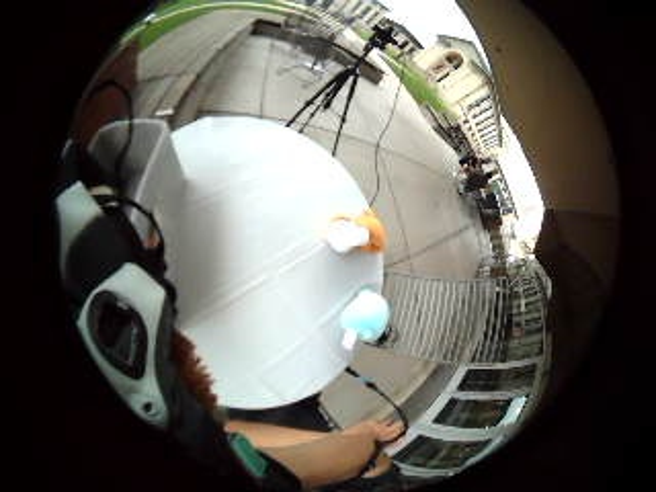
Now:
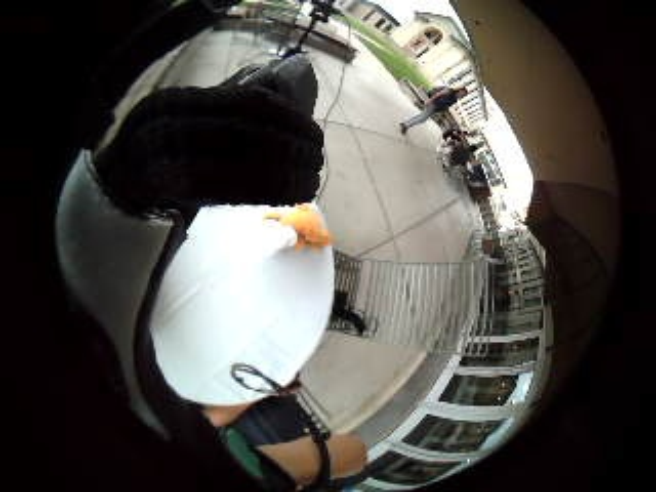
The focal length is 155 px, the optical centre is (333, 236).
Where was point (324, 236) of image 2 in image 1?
[382, 243]
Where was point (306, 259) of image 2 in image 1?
[363, 263]
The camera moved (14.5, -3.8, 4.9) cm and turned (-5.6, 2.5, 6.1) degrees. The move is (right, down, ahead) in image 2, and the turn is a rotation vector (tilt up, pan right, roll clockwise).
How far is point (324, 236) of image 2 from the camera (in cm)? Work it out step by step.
Same point in image 1: (382, 243)
Lens distortion: small
Corrected for the turn = (382, 243) rotated by (5.6, -2.5, -6.1) degrees = (374, 223)
Disparity in x = 374 - 324 = 50 px
Pixels from centre = 374 - 333 = 41 px
Depth = (focal length · move right - pixels from centre · move ahead) / disparity = (155 · 14.5 - 41 · 4.9) / 50 = (2247.5 - 200.9) / 50 = 2046.6 / 50 = 40.9 cm
